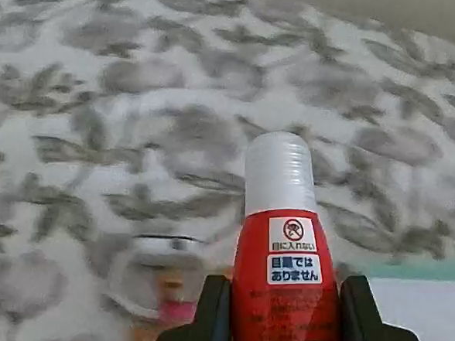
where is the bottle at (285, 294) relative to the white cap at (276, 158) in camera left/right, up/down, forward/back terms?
0.2 centimetres to the right, 3.2 centimetres down, 1.7 centimetres back
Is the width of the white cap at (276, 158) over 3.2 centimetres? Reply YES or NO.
NO
